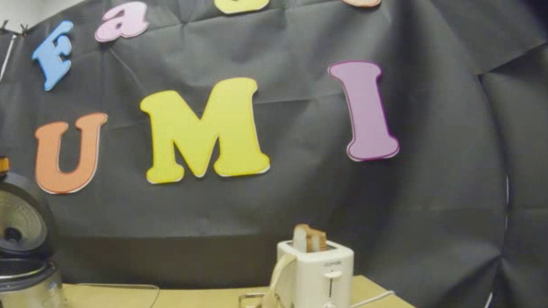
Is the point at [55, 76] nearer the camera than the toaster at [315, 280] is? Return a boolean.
False
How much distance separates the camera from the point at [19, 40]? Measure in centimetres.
About 102.3cm
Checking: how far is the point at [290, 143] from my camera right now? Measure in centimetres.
About 82.5cm
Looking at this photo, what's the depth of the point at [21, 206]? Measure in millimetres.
About 453mm
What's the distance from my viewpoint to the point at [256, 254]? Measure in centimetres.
About 75.9cm
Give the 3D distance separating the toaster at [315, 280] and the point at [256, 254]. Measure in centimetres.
About 27.8cm
